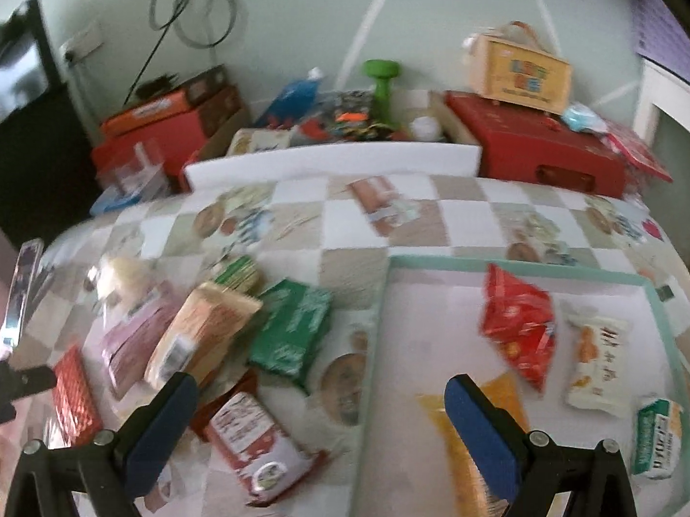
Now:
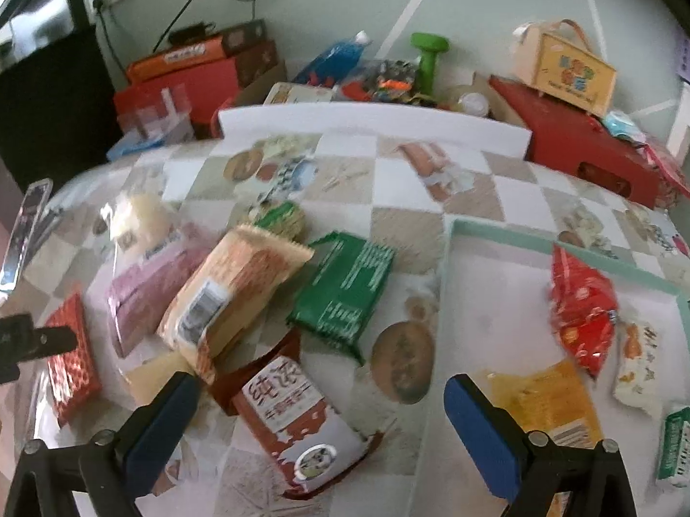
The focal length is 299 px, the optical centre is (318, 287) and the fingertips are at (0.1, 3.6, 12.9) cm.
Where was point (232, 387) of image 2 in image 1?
[204, 419]
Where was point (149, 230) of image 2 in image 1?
[130, 290]
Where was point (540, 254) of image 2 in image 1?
[481, 274]
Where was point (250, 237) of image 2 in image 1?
[209, 295]
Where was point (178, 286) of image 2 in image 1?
[157, 338]
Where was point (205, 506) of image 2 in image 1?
out of view
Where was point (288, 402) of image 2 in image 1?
[246, 429]
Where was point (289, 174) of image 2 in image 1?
[248, 226]
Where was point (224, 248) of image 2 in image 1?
[189, 306]
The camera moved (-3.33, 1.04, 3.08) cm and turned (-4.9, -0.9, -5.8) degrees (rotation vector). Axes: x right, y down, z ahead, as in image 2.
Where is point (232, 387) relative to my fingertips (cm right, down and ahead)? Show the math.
In image 1: (204, 419)
Lens distortion: too large to triangulate
Depth ≈ 14.3 cm
Right of the camera ≈ -4.4 cm
Down from the camera ≈ 5.1 cm
Offset = (right, down, depth) − fingertips = (-4.4, 5.1, 14.3) − (0.1, 3.6, 12.9) = (-4.5, 1.5, 1.4) cm
Between the fingers? no
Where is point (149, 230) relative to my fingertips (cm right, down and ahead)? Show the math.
In image 1: (130, 290)
Lens distortion: too large to triangulate
Depth ≈ 20.9 cm
Right of the camera ≈ -13.5 cm
Down from the camera ≈ -4.6 cm
Offset = (right, down, depth) − fingertips = (-13.5, -4.6, 20.9) − (0.1, 3.6, 12.9) = (-13.6, -8.2, 8.0) cm
Between the fingers? no
